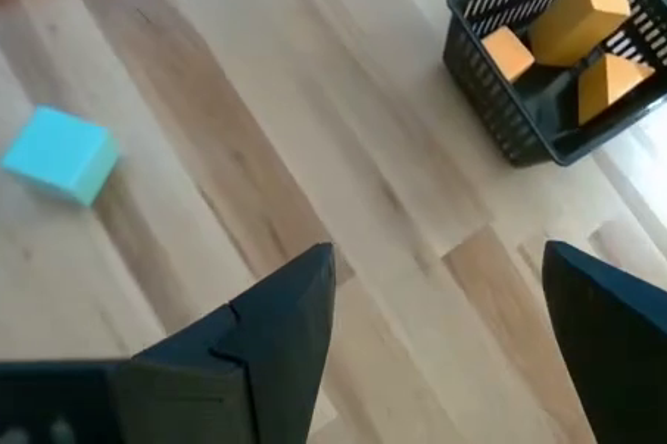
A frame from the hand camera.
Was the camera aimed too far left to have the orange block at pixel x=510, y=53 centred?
yes
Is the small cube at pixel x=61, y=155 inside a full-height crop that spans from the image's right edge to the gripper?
no
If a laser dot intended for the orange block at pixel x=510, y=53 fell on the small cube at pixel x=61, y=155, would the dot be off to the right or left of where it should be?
left
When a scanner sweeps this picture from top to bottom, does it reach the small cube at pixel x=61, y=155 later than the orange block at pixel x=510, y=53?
yes
